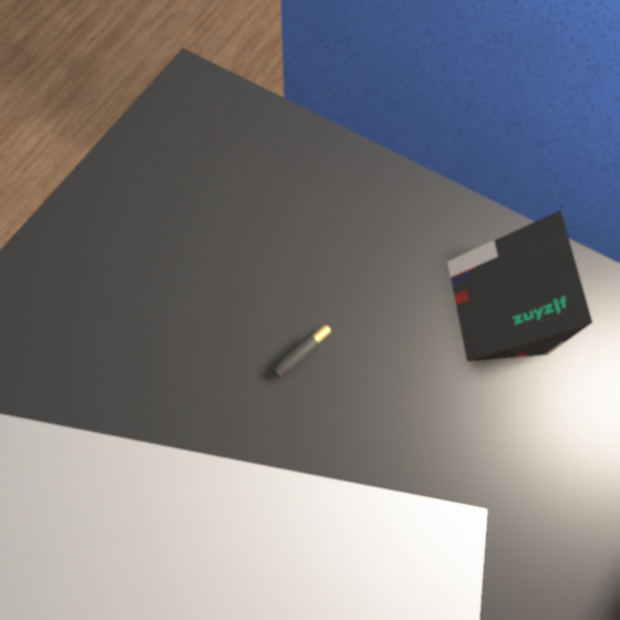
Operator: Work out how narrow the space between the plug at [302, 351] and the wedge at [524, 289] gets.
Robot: ~7.5 centimeters
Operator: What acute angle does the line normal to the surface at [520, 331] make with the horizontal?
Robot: ~41°
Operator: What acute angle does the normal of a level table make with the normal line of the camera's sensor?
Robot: ~21°
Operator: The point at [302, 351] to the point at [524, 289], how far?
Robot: ~12.3 centimeters
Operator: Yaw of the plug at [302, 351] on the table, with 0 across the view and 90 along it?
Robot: ~43°
